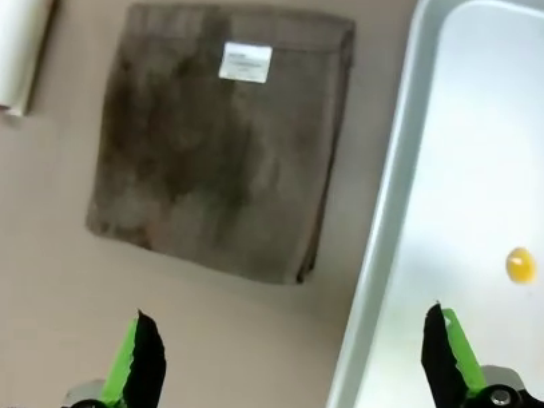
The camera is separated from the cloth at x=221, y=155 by 30.5 cm.
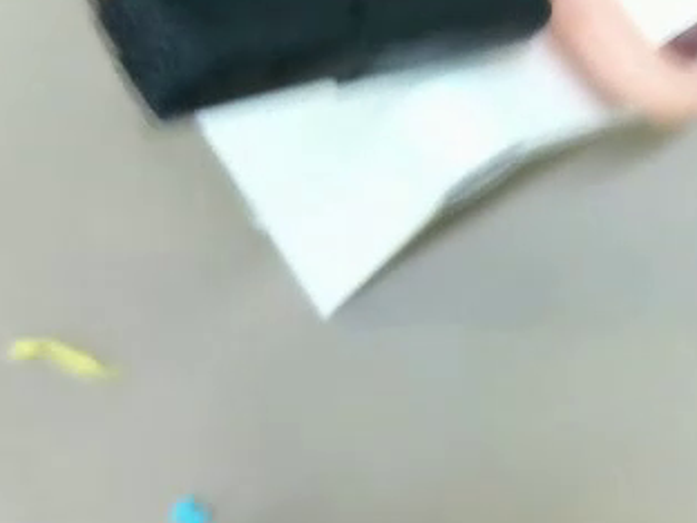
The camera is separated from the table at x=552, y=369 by 24.8 cm.
